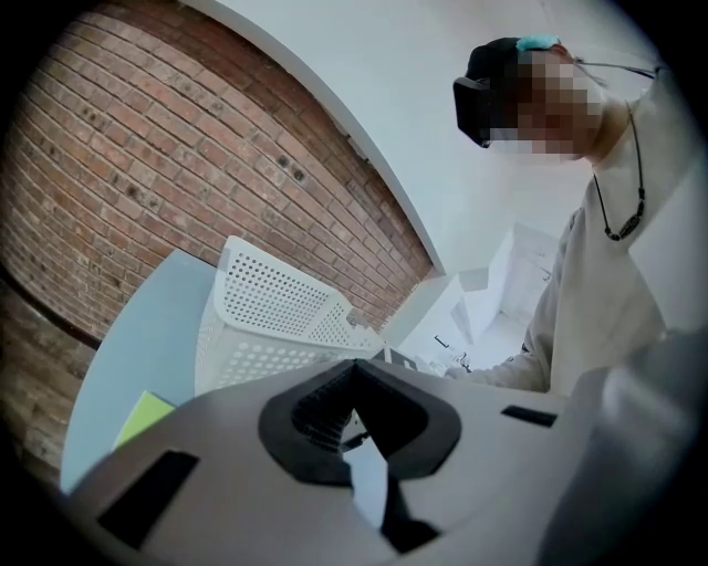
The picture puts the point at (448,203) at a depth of 76.9 centimeters.
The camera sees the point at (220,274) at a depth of 16.9 centimeters.
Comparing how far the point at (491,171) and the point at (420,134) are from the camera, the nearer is the point at (420,134).
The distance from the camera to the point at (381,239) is 83.2 centimeters.
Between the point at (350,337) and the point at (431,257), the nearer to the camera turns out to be the point at (350,337).
